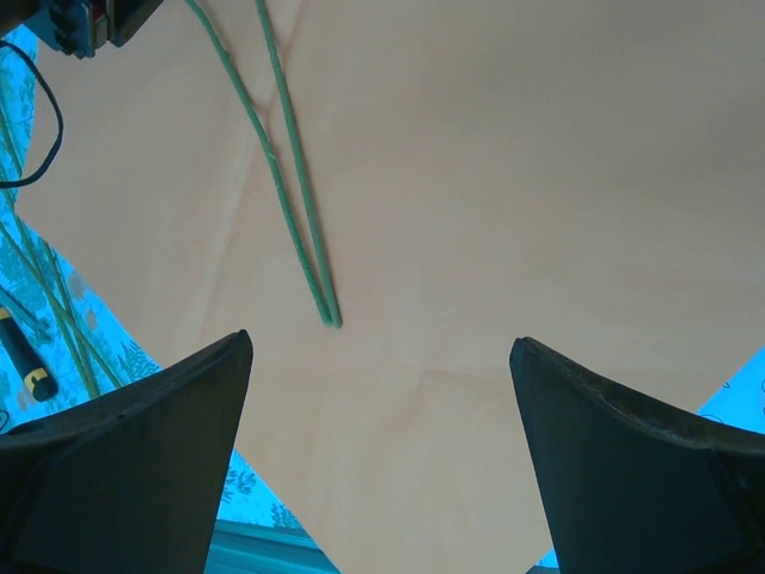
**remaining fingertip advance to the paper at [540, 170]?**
98 millimetres

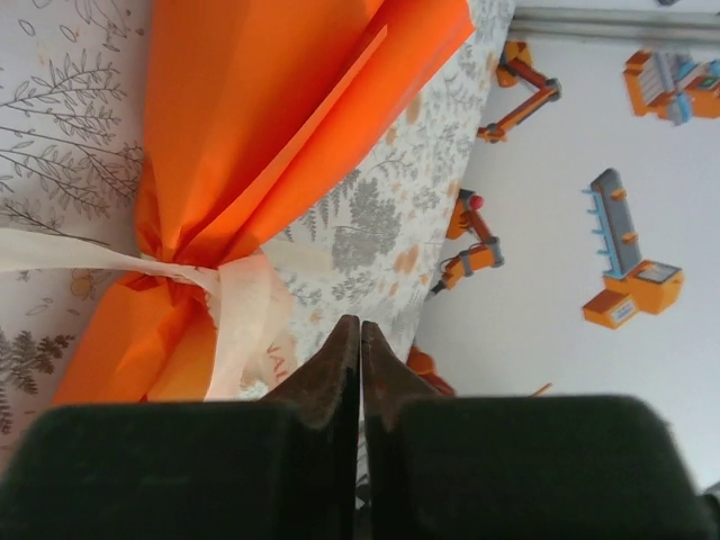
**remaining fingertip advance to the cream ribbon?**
39 millimetres

